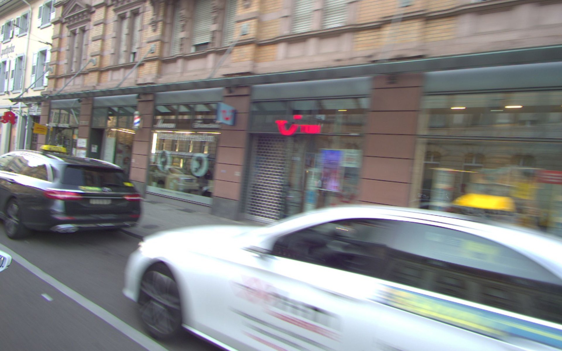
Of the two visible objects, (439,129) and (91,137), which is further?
(91,137)

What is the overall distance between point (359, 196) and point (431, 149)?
9714mm

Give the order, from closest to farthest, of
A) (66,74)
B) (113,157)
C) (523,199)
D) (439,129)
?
(523,199) < (439,129) < (113,157) < (66,74)

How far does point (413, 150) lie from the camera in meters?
5.95

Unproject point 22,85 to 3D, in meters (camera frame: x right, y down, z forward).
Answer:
(-15.74, -5.72, 17.47)

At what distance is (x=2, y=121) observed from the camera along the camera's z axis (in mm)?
19142

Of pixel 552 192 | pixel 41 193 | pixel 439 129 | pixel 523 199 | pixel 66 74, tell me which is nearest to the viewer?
pixel 41 193

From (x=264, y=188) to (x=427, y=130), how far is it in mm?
4576

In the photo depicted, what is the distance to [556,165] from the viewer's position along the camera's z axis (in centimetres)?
1015

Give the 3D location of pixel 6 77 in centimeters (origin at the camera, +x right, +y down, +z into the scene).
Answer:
(-1823, -672, 1907)

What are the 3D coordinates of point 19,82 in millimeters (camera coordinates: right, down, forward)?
(-16833, -6237, 18501)

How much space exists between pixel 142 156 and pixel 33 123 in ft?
38.4

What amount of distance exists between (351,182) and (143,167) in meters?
7.62

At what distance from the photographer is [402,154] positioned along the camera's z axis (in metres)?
6.04

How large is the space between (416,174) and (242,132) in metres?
4.72

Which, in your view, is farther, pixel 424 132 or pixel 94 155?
pixel 94 155

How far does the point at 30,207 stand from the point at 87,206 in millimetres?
744

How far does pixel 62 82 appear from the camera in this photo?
14932 millimetres

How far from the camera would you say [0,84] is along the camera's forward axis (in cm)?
1984

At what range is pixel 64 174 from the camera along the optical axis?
4803mm

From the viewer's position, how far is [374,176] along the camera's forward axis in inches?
249

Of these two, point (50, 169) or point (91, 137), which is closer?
point (50, 169)

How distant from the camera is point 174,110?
1142cm
